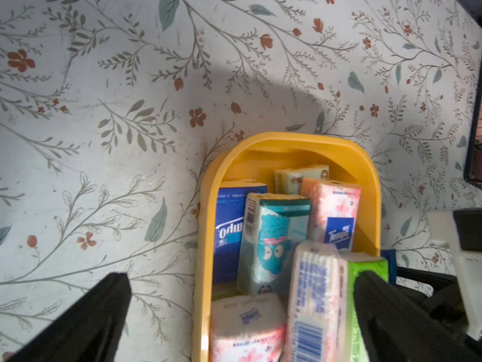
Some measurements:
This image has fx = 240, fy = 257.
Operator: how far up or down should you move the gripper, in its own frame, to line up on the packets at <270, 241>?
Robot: 4.7 cm down.
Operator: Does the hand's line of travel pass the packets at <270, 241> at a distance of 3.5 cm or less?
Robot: No.
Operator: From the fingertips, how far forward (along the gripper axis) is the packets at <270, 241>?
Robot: About 6.5 cm.
